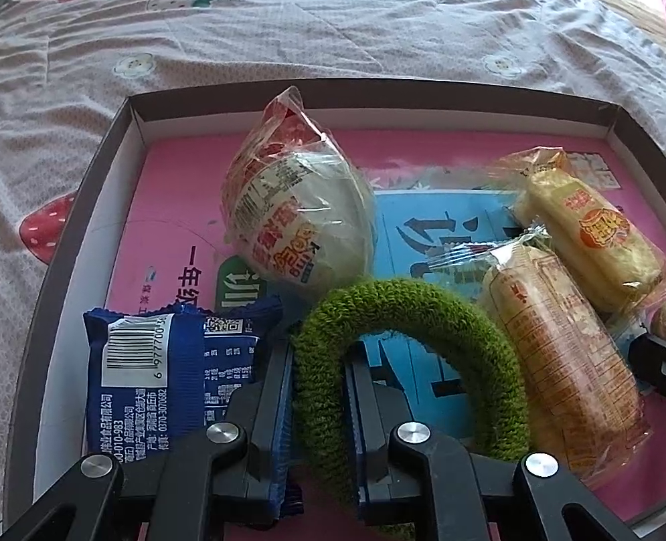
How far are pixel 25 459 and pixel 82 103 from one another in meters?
0.241

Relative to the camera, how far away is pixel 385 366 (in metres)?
0.147

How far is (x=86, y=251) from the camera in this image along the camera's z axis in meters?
0.152

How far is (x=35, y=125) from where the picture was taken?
0.738 feet

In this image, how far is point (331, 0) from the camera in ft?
1.116

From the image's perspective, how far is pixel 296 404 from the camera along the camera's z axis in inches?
4.25

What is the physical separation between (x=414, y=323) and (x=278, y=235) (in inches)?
1.96

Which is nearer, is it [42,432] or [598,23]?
[42,432]

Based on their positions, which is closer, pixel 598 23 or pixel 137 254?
pixel 137 254

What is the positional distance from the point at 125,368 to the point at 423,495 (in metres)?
0.095

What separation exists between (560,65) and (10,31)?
627 mm

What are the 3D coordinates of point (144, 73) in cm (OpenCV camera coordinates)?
(-13.8, -14.2, 25.4)

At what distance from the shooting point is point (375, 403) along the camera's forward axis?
0.288ft

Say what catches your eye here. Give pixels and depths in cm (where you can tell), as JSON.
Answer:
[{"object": "tray", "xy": [73, 269], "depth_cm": 14.3}, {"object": "green knitted ring", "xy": [415, 323]}, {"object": "blue packet", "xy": [167, 363], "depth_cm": 11.7}]

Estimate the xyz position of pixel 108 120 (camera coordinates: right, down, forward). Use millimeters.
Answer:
(-146, -96, 227)

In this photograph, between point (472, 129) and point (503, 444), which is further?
point (472, 129)

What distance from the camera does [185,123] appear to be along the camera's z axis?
0.690 feet

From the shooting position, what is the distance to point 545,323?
0.407 feet
